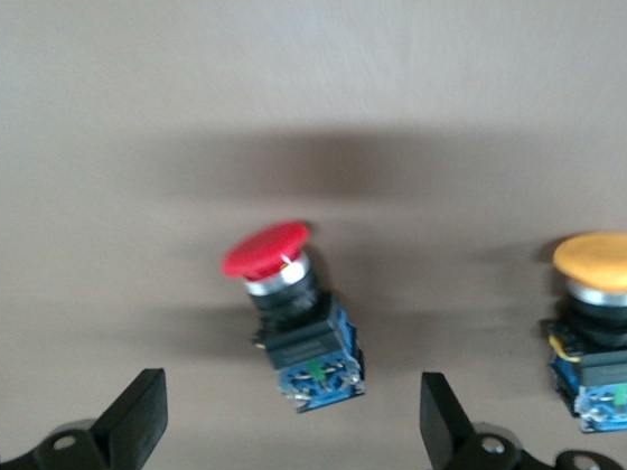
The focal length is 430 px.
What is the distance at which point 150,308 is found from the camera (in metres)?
0.219

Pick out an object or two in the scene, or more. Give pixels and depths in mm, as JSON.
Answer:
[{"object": "small red-capped push button", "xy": [284, 303], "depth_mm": 179}, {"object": "orange-yellow-capped button", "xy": [608, 325], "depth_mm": 170}]

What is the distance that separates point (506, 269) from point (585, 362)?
0.157ft

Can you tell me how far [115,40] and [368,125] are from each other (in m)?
0.113

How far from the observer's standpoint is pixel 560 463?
9.7cm

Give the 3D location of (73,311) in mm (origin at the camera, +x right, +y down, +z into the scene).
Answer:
(-122, 39, 224)

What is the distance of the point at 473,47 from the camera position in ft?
0.554

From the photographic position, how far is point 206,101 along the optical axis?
0.610 ft

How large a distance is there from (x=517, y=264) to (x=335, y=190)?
8.9cm

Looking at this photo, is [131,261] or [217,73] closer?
[217,73]

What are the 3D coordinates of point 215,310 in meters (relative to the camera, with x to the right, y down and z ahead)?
(-0.048, 0.037, 0.216)

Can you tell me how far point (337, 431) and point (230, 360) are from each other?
68 mm

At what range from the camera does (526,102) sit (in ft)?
0.566

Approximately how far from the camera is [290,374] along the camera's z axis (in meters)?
0.188

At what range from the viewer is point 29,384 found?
0.240m

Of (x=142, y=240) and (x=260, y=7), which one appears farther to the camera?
(x=142, y=240)

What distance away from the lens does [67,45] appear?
185mm

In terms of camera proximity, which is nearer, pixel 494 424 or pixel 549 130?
pixel 549 130
